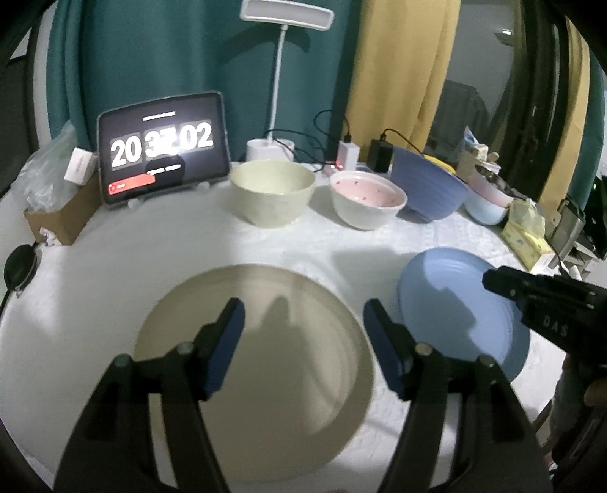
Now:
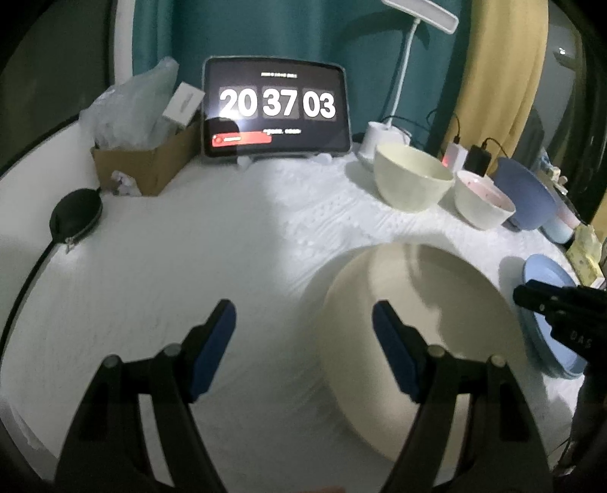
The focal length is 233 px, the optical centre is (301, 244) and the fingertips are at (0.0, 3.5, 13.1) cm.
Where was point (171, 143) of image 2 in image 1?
[75, 200]
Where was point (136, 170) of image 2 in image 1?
[53, 226]
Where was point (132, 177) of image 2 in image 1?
[53, 231]
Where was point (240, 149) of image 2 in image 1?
[132, 193]
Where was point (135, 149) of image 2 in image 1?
[50, 210]
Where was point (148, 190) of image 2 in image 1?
[64, 241]
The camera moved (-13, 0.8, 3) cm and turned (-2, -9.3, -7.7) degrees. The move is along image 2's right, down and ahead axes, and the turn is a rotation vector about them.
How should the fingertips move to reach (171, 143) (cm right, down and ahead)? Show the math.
Same point in image 1: (75, 200)
Lens distortion: too large to triangulate
Depth by eye ~ 24.2 cm
Right of the camera ~ -16.5 cm
Down from the camera ~ -12.8 cm
Offset = (right, down, depth) - fingertips = (-16.5, -12.8, 24.2) - (0.0, 3.5, 13.1) = (-16.5, -16.3, 11.1) cm
Between the fingers? no
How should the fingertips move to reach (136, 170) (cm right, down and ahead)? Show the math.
Same point in image 1: (53, 226)
Lens distortion: too large to triangulate
Depth by eye ~ 22.2 cm
Right of the camera ~ -20.4 cm
Down from the camera ~ -9.1 cm
Offset = (right, down, depth) - fingertips = (-20.4, -9.1, 22.2) - (0.0, 3.5, 13.1) = (-20.4, -12.6, 9.1) cm
Between the fingers? no
